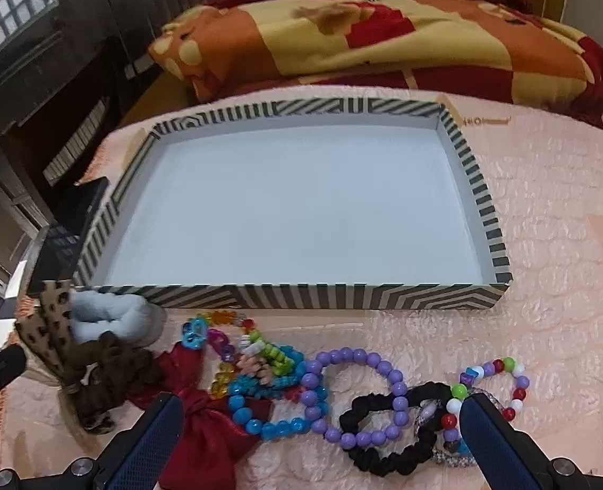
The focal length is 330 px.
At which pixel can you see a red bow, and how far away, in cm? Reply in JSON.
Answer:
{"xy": [207, 436], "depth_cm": 15.8}

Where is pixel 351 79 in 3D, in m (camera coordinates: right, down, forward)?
(0.059, -0.209, 0.369)

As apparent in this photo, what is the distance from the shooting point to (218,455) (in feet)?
0.483

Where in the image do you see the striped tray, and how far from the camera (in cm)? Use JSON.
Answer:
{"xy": [314, 296], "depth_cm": 20.5}

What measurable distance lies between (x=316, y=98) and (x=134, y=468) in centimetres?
34.3

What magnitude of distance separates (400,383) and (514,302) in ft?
0.373

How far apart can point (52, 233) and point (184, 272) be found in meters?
0.215

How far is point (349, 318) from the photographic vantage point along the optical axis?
21.4 centimetres

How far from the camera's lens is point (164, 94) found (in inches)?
20.28

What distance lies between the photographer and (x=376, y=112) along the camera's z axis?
33.0 centimetres

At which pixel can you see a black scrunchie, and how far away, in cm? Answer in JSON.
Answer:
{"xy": [381, 463], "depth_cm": 14.6}

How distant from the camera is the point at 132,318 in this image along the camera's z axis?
0.192 meters

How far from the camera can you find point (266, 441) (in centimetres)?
17.0

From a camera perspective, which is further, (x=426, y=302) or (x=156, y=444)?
(x=426, y=302)

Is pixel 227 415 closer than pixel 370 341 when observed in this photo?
Yes

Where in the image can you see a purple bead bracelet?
(356, 394)

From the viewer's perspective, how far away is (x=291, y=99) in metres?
0.331

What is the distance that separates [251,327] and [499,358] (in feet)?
0.554

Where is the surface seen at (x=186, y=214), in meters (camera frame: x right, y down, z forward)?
(-0.106, -0.031, 0.291)

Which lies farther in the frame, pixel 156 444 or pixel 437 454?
pixel 437 454

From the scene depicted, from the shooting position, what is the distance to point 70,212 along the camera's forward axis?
1.067ft
